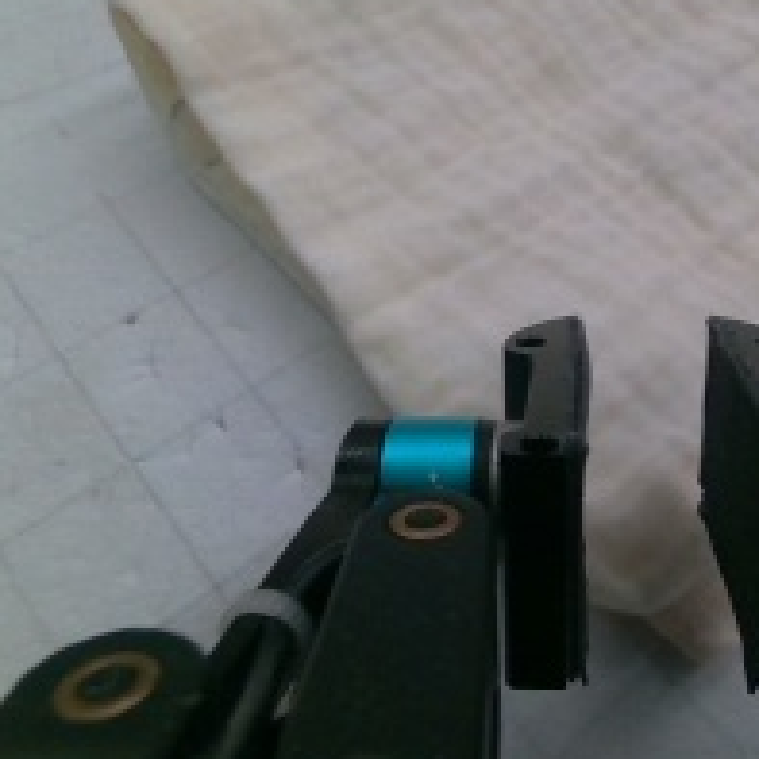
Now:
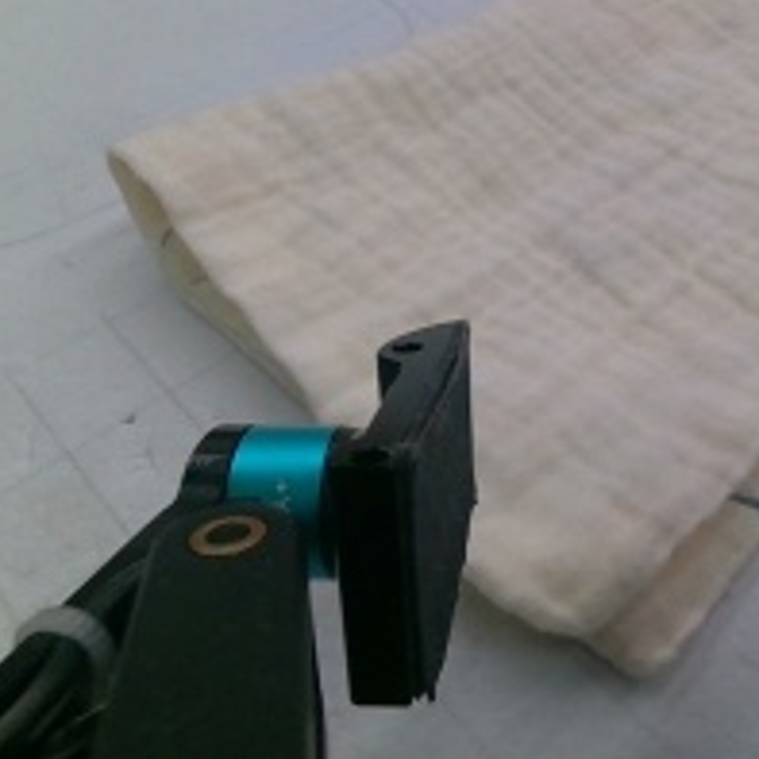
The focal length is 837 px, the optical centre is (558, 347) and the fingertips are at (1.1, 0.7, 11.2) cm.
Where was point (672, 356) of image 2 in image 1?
[755, 291]
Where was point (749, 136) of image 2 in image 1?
out of view
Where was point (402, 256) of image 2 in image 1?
[450, 150]
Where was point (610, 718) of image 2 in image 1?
[664, 703]
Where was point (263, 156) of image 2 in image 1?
[292, 18]
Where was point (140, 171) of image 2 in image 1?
[147, 27]
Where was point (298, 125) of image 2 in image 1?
out of view
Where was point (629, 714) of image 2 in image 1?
[686, 700]
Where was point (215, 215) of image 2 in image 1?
[233, 85]
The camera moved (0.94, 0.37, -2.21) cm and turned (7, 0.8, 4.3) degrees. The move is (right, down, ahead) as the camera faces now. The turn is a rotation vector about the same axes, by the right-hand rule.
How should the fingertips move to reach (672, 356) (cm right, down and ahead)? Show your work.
Match in image 1: (755, 291)
Lens distortion: small
With the camera's turn undone = (755, 291) rotated by (-7, -0.8, -4.3) degrees = (741, 379)
Disparity in x = 741 − 672 = 69 px
Pixels from centre = 741 − 558 = 183 px
Depth = (focal length × move right − pixels from centre × move ahead) / disparity = (837 × 0.94 − 183 × (-2.21)) / 69 = (786.78 − (-404.43)) / 69 = 1191.21 / 69 = 17.3 cm
Right of the camera = (x − centre x) × depth / focal length = (672 − 558) × 17.3 / 837 = 2.4 cm
Down from the camera = (y − centre y) × depth / focal length = (356 − 347) × 17.3 / 837 = 0.2 cm
Offset = (right, down, depth) − fingertips = (2.4, 0.2, 17.3) − (1.1, 0.7, 11.2) = (1.3, -0.5, 6.1) cm
Between the fingers? no
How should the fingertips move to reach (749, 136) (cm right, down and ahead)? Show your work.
Match in image 1: out of view, so can't triangulate
Estimated depth ≈ 22.9 cm
Right of the camera = (x − centre x) × depth / focal length = (749 − 558) × 22.9 / 837 = 5.2 cm
Down from the camera = (y − centre y) × depth / focal length = (136 − 347) × 22.9 / 837 = -5.8 cm
Offset = (right, down, depth) − fingertips = (5.2, -5.8, 22.9) − (1.1, 0.7, 11.2) = (4.1, -6.5, 11.7) cm
Between the fingers? no
